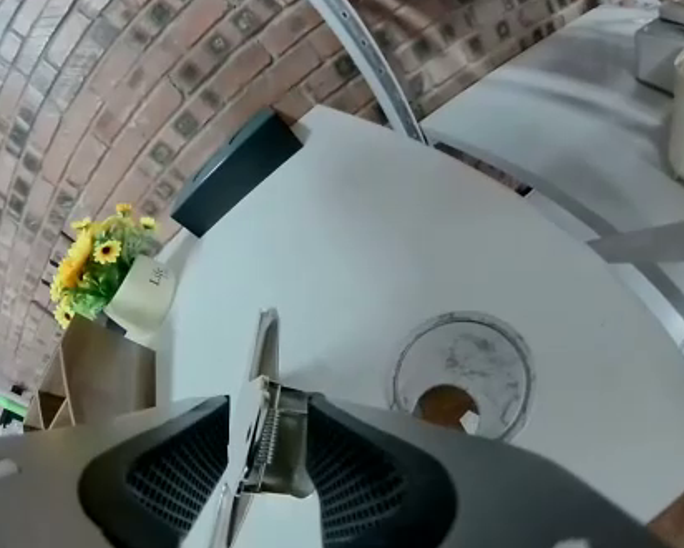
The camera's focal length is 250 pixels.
- Along the viewing direction, how far away is the spot at pixel (42, 324)? Use a full sentence.
- Measured from the camera, the spot at pixel (42, 324) is 491 mm away.
- which of the spot at pixel (229, 70) and the spot at pixel (211, 278) does the camera see from farther away
Use a full sentence.
- For the spot at pixel (229, 70) versus the spot at pixel (211, 278), the deeper object is the spot at pixel (229, 70).
- Camera distance of the spot at pixel (141, 83)? Use a full sentence.
- The camera depth at the spot at pixel (141, 83) is 293 mm.
- Compute the depth of the spot at pixel (372, 78) in camera coordinates. Use a full sentence.
- Along the camera's viewing axis, the spot at pixel (372, 78) is 392 mm out.
- In three-dimensional space, how far apart are the spot at pixel (211, 278) and the spot at pixel (42, 324)? Use a full sentence.
- Taking depth into account, the spot at pixel (211, 278) and the spot at pixel (42, 324) are 949 mm apart.
- The spot at pixel (138, 306) and the spot at pixel (424, 367): which one is nearer to the camera? Use a full sentence.
- Looking at the spot at pixel (138, 306) and the spot at pixel (424, 367), the camera sits closer to the spot at pixel (424, 367).
